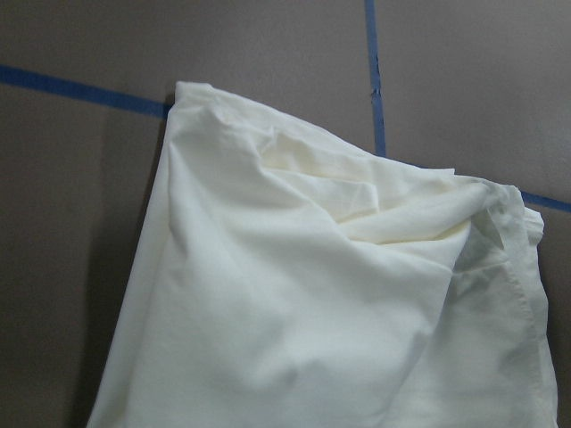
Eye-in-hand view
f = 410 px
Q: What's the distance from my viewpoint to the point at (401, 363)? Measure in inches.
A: Estimated at 9.9 in.
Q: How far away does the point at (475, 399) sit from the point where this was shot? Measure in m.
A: Roughly 0.293 m from the viewpoint.
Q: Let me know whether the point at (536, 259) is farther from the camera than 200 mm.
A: yes
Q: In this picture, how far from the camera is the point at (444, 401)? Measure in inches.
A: Estimated at 11.0 in.
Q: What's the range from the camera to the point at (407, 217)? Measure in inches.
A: It's roughly 11.0 in from the lens.
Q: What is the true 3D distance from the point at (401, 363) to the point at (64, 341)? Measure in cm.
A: About 18.5 cm.
